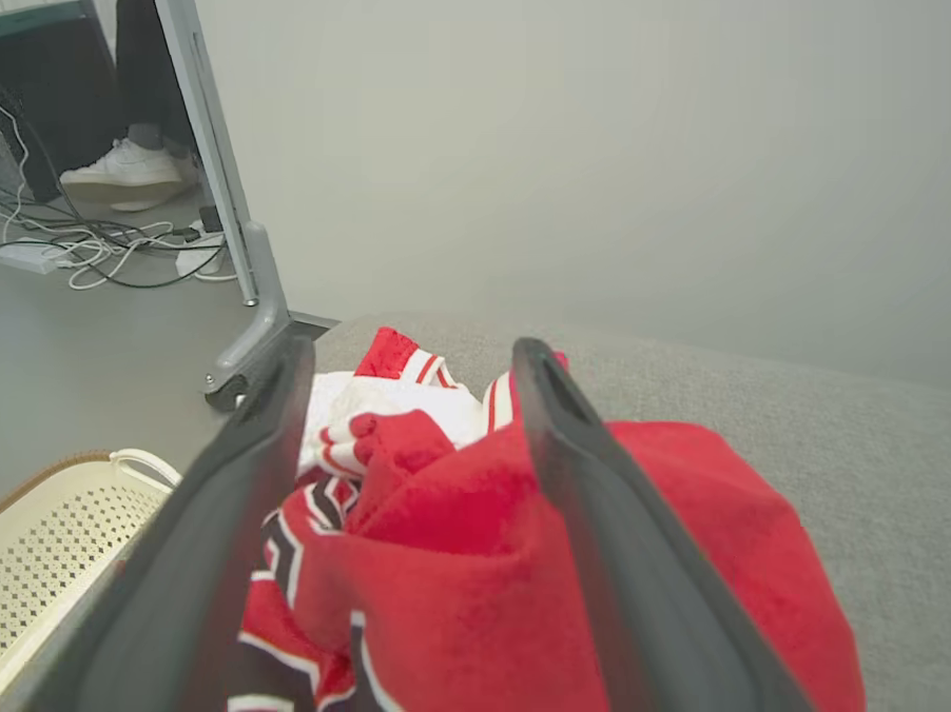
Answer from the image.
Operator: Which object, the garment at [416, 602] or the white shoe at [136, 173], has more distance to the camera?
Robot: The white shoe, it's more distant.
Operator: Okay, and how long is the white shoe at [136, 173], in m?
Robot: It comes to about 0.271 m.
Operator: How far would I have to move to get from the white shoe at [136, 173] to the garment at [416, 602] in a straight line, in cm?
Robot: Roughly 145.3 cm in a straight line.
